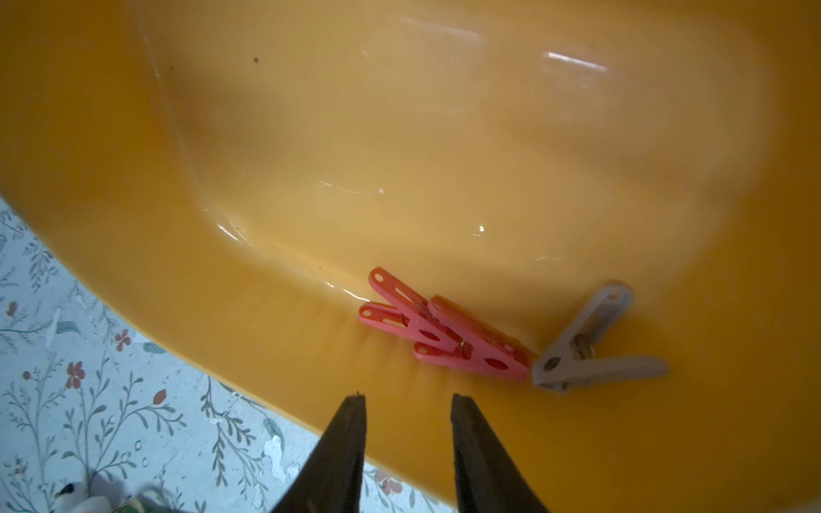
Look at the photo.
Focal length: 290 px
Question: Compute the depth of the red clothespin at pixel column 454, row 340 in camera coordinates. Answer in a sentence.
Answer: The distance between the lens and the red clothespin at pixel column 454, row 340 is 6 in.

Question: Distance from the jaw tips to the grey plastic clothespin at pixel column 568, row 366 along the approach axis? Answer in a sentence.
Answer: The axial distance from the jaws to the grey plastic clothespin at pixel column 568, row 366 is 1 in.

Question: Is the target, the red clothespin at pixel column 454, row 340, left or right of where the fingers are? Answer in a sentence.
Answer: To grasp the red clothespin at pixel column 454, row 340, the jaws have to slide right.

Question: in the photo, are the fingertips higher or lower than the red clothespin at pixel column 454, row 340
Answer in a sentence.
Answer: In the photo, the fingertips appear lower than the red clothespin at pixel column 454, row 340.

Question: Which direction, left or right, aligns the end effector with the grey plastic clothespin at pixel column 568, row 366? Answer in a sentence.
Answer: To grasp the grey plastic clothespin at pixel column 568, row 366, the jaws have to slide right.

